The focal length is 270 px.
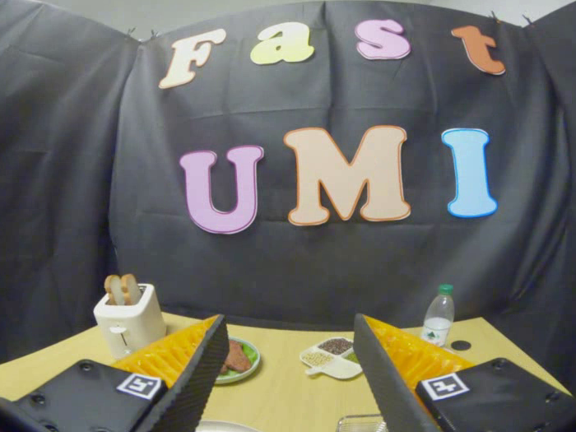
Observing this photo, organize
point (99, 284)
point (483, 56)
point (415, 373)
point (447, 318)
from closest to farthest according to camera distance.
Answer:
point (415, 373) → point (447, 318) → point (483, 56) → point (99, 284)

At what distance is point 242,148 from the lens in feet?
2.563

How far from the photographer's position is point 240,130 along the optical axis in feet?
2.564

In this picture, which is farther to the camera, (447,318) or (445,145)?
(445,145)

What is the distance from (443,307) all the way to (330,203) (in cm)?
43.1

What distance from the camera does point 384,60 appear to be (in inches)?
26.14

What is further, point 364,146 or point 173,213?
point 173,213

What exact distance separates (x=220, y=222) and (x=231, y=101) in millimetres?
446

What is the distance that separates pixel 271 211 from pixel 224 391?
1.821ft

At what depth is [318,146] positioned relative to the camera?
2.395ft

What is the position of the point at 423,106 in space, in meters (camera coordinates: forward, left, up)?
(0.651, -0.389, 0.364)

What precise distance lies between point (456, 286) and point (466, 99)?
25.42 inches

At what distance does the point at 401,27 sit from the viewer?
2.088 ft

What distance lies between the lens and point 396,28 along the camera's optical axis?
0.642 metres

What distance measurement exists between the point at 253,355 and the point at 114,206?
2.717ft

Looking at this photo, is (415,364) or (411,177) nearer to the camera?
(415,364)

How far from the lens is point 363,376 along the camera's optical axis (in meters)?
0.457

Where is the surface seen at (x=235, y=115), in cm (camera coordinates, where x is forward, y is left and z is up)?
(78.4, 16.7, 36.0)

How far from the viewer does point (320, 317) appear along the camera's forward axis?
759mm

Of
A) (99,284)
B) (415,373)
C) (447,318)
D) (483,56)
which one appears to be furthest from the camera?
(99,284)

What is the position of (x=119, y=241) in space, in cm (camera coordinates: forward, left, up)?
(92.6, 67.3, -11.8)

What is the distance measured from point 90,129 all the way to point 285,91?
799mm

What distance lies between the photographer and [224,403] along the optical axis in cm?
38.6
